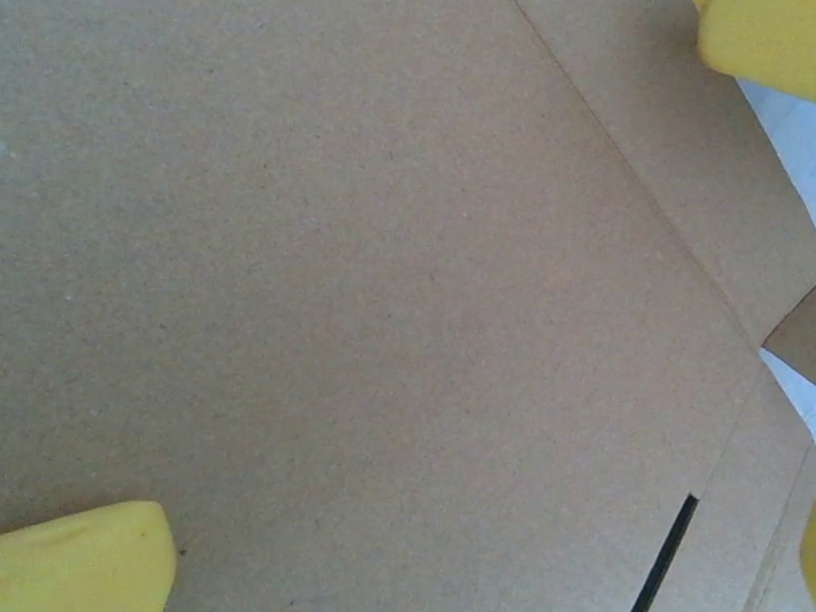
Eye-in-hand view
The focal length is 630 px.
Prompt: If the gripper moves 2.1 centimetres in the direction it points, is it still short of the cardboard @ (351, 272), or not? True or false?
Response: true

Prompt: Up or down relative to the camera picture to get the arm pointing at the cardboard @ (351, 272)?
Response: up

